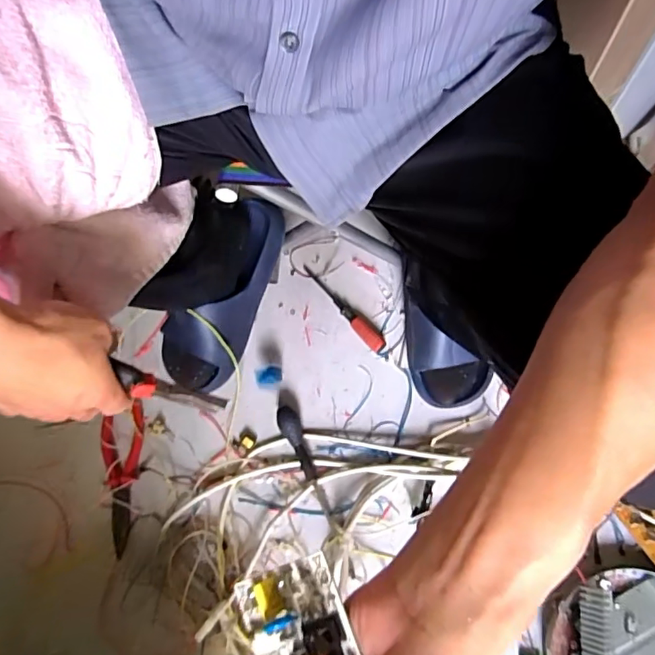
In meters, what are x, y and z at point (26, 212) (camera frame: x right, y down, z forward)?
(-0.216, -0.084, 0.380)

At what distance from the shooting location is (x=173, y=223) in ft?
1.770

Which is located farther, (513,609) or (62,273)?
(62,273)

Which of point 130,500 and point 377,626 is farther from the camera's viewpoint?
point 130,500

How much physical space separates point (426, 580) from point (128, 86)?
14.93 inches

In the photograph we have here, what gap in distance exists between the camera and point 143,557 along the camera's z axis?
662 mm

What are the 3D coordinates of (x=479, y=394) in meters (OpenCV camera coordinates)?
(0.207, 0.090, 0.705)

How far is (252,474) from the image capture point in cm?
69.6

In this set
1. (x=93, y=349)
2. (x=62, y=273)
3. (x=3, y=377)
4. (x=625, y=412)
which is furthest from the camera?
(x=62, y=273)

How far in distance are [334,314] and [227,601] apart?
380 mm

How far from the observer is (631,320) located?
8.98 inches

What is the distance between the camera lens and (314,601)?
10.63 inches

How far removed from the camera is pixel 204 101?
0.381 m

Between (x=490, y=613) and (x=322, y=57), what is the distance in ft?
0.926

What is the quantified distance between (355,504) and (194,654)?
24.4 cm

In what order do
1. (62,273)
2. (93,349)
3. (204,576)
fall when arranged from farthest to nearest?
(204,576) → (62,273) → (93,349)

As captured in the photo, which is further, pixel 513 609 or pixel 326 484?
pixel 326 484

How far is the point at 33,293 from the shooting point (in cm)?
42.8

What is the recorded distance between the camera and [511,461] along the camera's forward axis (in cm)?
24.4

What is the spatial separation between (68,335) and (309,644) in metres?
0.234

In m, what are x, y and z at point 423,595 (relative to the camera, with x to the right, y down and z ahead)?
(0.044, 0.121, 0.240)

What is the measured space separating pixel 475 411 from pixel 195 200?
447mm

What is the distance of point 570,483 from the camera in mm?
228
